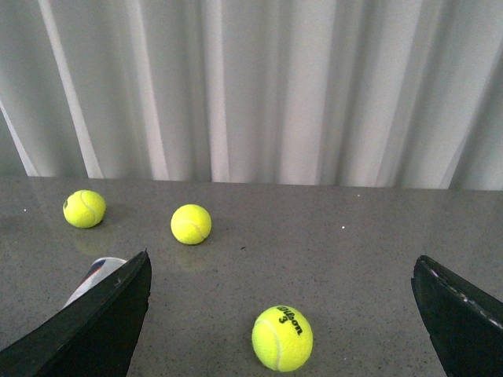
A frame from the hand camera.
The planar move that aligns the end effector with the yellow ball is 24 mm right and 224 mm down.
The yellow ball sits 323 mm from the camera.
